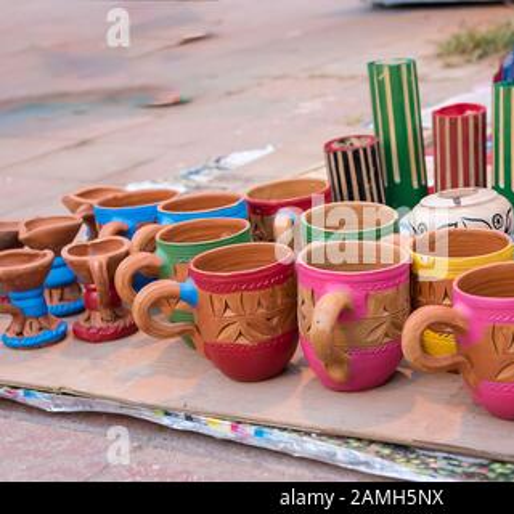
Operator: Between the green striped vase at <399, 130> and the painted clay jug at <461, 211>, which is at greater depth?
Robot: The green striped vase is deeper.
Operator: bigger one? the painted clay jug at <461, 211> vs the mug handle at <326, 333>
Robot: Probably the painted clay jug.
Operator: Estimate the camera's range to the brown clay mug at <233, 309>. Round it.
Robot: Somewhere near 45 inches.
